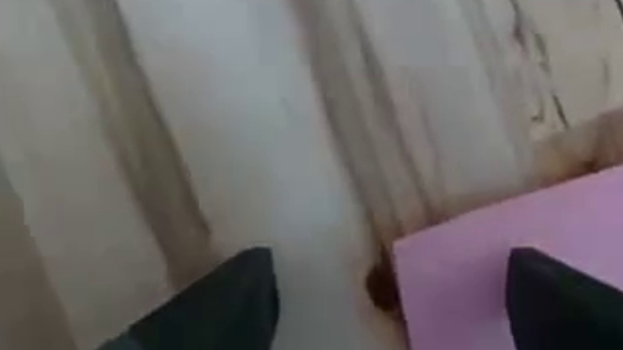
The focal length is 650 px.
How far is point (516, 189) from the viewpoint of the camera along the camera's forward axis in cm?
11.8

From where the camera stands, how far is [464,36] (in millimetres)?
116

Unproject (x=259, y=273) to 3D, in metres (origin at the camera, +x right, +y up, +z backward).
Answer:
(-0.007, -0.014, -0.091)

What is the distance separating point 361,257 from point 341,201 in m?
0.010

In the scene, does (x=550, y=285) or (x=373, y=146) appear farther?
(x=373, y=146)

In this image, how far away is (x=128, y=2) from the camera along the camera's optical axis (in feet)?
0.340

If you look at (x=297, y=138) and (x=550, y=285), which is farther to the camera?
(x=297, y=138)

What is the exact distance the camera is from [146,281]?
104mm

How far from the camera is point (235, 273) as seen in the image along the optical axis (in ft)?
0.294

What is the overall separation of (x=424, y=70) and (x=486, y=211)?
0.092 feet

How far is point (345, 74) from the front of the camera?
111mm

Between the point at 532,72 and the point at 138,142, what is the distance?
2.82 inches

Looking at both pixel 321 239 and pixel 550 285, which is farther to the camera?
pixel 321 239

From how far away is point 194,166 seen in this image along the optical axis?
106mm

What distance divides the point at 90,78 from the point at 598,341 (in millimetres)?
81

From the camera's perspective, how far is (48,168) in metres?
0.101

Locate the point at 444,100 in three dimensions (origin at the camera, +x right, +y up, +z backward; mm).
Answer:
(24, 13, -115)

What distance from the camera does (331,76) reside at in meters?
0.111

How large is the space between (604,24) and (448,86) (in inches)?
1.40

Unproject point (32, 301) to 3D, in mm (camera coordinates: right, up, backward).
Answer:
(-42, -19, -100)
